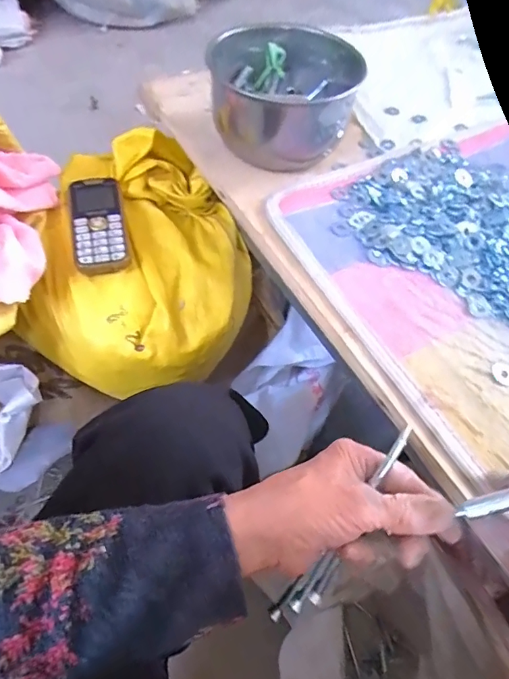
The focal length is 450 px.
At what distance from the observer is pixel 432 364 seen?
377mm

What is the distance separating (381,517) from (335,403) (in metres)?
0.34

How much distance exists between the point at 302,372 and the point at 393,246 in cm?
28.6

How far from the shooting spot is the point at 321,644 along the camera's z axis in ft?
1.63

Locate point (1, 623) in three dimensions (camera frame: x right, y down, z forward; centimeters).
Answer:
(-14.4, 16.2, 25.7)

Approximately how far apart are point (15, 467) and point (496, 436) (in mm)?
672

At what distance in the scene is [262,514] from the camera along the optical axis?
0.890ft

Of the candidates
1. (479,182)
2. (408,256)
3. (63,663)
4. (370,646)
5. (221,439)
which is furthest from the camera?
(370,646)

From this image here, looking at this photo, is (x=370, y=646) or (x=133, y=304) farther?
(x=370, y=646)

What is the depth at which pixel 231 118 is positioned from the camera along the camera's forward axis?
510 millimetres

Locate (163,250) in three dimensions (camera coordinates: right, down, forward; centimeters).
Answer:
(-10.8, -10.6, 53.4)

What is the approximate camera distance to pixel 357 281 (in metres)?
0.43

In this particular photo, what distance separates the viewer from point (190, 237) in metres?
0.57

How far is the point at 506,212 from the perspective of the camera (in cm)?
45.9

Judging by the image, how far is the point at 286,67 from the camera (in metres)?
0.56

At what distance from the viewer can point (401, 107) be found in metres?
0.62

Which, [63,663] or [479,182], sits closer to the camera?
[63,663]

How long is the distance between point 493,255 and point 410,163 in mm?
156

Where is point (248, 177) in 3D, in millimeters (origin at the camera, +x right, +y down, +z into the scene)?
(-7, -183, 509)

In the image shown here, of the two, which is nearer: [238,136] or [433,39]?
[238,136]

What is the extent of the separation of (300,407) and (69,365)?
30.6 centimetres

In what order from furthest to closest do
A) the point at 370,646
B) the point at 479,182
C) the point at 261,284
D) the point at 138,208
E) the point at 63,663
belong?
the point at 370,646, the point at 261,284, the point at 138,208, the point at 479,182, the point at 63,663

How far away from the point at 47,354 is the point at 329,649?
1.487 ft
